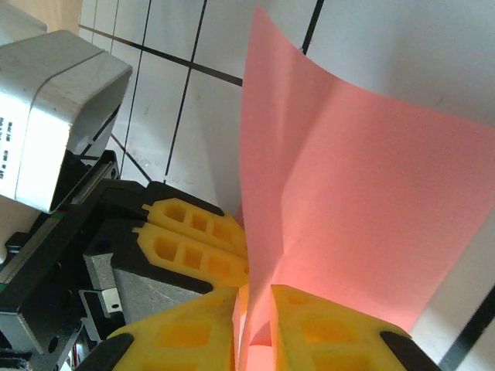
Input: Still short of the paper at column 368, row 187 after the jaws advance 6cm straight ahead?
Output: No.
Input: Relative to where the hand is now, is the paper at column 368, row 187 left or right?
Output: Right.
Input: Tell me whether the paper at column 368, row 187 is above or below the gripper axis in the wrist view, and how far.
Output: 2.4cm up.
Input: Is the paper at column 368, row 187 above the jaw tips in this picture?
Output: Yes.
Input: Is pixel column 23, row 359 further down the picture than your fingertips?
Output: Yes.
